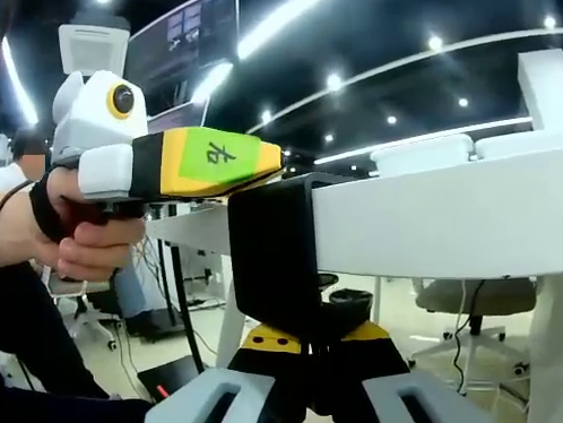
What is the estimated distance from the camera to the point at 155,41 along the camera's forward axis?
2.279 ft

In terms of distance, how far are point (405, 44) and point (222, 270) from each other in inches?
132.31

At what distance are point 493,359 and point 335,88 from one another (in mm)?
3675

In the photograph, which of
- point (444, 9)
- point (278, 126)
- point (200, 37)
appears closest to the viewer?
point (200, 37)

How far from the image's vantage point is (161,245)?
4.917 feet

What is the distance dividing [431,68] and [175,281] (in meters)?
3.797

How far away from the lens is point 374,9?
1.774 meters

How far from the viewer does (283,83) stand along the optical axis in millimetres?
3372

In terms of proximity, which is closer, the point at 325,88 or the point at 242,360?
the point at 242,360

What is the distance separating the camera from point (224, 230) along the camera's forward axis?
0.415 ft

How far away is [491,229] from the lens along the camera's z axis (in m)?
0.033

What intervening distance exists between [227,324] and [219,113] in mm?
4454

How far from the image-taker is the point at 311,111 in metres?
4.072

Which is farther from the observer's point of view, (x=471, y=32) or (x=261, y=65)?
(x=261, y=65)

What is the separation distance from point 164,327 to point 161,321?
0.105 m

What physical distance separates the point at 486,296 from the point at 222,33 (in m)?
1.255

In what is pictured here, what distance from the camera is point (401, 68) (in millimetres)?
2665

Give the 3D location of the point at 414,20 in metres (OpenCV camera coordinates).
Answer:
(1.418, -2.213, 1.769)

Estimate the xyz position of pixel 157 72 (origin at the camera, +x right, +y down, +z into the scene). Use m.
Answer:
(-0.521, -0.528, 0.743)

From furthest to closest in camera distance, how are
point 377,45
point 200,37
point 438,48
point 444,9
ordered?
1. point 377,45
2. point 438,48
3. point 444,9
4. point 200,37

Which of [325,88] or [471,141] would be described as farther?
[325,88]

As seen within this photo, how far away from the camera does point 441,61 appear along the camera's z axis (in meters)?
2.284

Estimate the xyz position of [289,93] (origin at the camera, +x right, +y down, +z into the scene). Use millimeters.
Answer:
(86, -1962, 3647)
